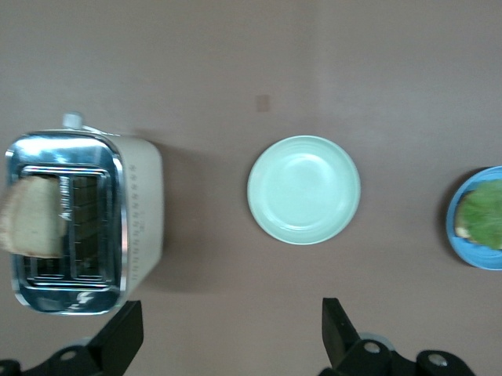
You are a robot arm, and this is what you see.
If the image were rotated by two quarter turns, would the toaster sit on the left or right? right
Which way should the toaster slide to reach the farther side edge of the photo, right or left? right
